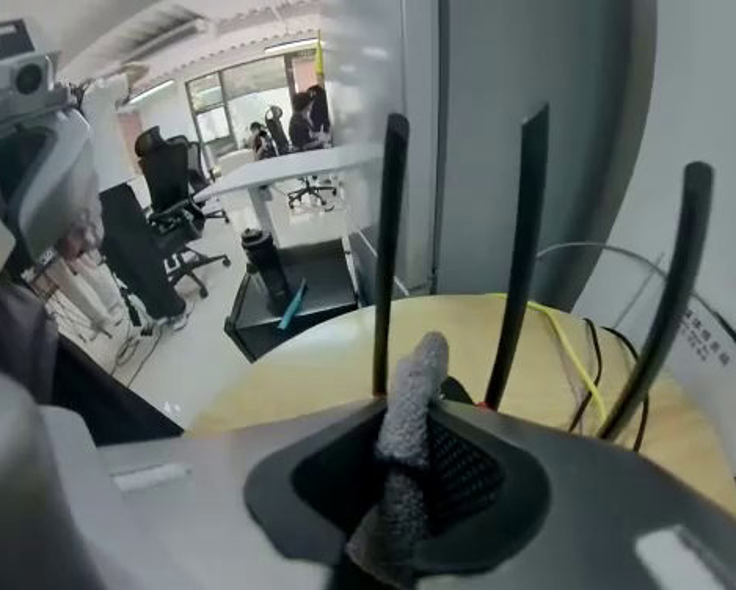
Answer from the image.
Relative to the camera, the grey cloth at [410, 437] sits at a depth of 83mm.
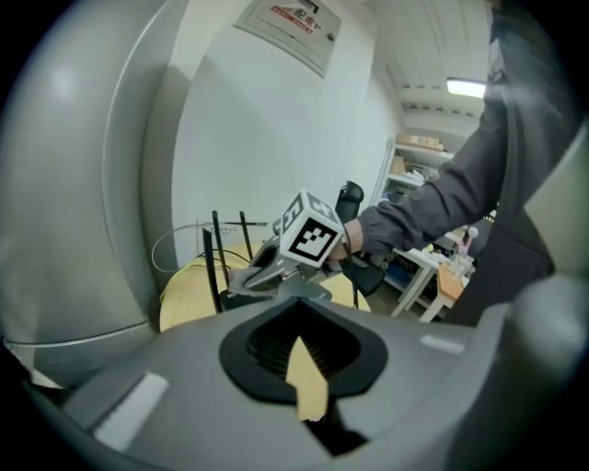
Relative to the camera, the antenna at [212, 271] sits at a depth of 190mm.
